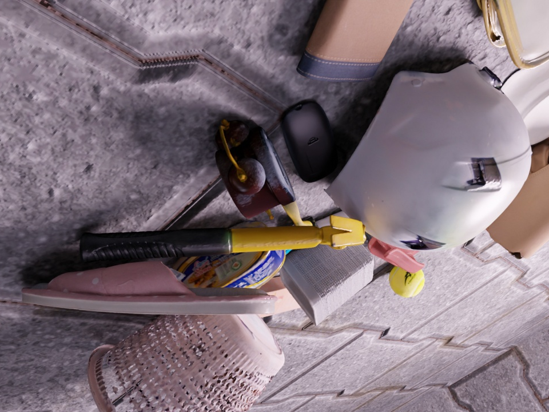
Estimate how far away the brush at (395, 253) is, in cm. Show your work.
Edges: (367, 247), (423, 265)
Physical size across the line of sight ≈ 9.3 cm
Size in pixels = √((423 − 367)² + (265 − 247)²) = 59 px
Focal length ≈ 520 px
Depth = focal length × physical size ÷ size in pixels = 520 × 9.3 ÷ 59 = 82.0 cm
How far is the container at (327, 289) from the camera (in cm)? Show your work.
Edges: (295, 300), (363, 245)
Physical size across the line of sight ≈ 12.6 cm
Size in pixels = √((363 − 295)² + (300 − 245)²) = 87 px
Depth = focal length × physical size ÷ size in pixels = 520 × 12.6 ÷ 87 = 75.3 cm
